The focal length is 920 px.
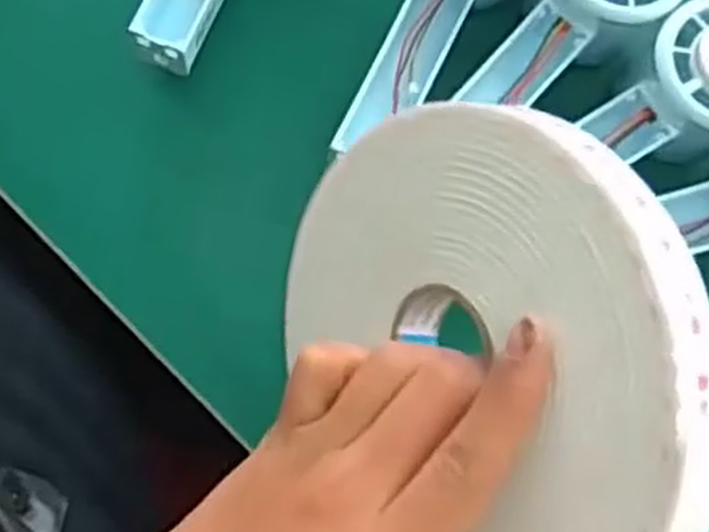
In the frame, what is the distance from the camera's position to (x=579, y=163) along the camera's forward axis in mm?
245

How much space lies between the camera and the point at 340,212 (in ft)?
1.05

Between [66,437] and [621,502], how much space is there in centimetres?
35.5

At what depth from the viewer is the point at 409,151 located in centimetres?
29.4

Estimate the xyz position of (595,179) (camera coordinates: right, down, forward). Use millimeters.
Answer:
(62, -23, 242)

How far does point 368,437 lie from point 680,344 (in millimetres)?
92

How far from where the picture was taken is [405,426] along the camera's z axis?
10.75 inches

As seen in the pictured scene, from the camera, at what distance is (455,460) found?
0.840 ft

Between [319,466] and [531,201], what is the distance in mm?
100

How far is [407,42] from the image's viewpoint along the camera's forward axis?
1.269 ft

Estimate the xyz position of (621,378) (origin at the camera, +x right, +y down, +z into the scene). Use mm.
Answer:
(66, 27, 240)

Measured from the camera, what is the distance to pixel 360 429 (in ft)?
0.92

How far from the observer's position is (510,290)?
26.4 centimetres

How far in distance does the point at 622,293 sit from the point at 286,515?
11.5 centimetres

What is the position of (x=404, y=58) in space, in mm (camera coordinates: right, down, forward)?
(21, -89, 387)

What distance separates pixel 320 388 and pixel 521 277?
0.241 ft

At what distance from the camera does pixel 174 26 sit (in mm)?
389
